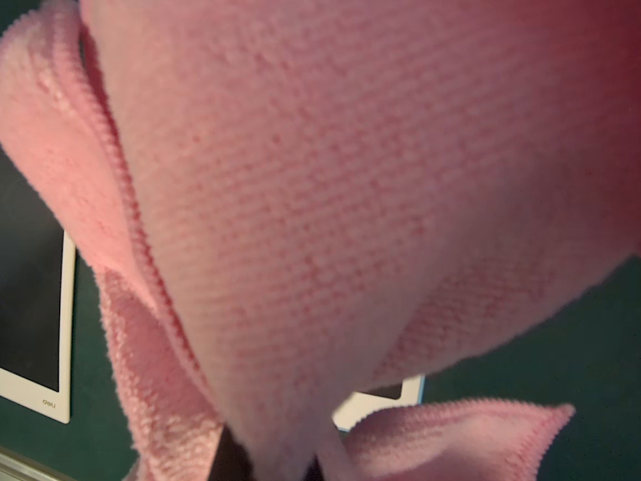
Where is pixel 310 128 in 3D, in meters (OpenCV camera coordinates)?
(-0.002, -0.016, 0.057)

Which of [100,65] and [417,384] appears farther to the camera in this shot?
[417,384]

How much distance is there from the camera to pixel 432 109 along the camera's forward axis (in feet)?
0.203

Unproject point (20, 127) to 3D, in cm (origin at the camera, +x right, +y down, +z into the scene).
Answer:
(-6.5, -2.3, 6.8)

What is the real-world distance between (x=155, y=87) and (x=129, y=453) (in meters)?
0.314

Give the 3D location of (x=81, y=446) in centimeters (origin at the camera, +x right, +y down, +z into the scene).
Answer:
(-19.7, 15.9, 28.5)

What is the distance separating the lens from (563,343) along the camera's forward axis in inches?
8.95

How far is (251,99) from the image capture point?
5.5 cm

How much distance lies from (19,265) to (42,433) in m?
0.146

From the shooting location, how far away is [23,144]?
7.1cm

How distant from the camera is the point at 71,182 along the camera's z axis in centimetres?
7.6

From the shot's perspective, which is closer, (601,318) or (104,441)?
(601,318)

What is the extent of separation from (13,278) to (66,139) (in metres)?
0.245

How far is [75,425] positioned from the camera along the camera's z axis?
0.914ft

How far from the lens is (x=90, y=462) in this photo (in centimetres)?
29.0

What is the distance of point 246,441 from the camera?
71 millimetres

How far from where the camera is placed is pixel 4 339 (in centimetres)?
25.4

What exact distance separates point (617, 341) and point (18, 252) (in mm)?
361

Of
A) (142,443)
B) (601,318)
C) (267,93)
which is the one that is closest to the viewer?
(267,93)

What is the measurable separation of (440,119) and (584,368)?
21.8cm

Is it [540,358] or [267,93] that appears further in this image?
[540,358]

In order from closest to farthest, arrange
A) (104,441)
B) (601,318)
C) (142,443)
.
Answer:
1. (142,443)
2. (601,318)
3. (104,441)
